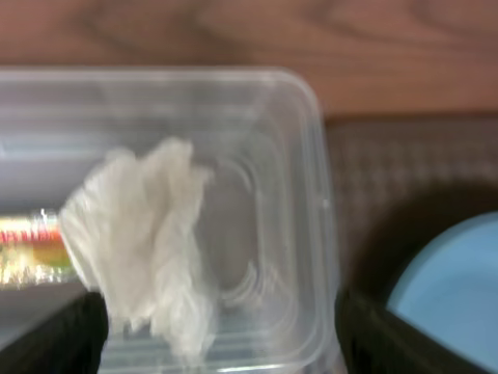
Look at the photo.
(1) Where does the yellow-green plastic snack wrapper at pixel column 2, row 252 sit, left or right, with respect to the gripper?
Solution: From what I can see, left.
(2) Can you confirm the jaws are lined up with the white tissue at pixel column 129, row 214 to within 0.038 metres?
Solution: No.
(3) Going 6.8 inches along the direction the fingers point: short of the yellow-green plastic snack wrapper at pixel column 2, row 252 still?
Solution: No.
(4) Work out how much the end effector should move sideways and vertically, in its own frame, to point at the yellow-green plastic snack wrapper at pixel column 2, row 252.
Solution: You'd move 0.136 metres left and 0.058 metres down.
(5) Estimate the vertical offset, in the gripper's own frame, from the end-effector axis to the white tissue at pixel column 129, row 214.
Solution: The gripper should go 0.034 metres down.
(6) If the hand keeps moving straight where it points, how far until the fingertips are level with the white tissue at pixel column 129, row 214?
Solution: The white tissue at pixel column 129, row 214 is 0.108 metres ahead.
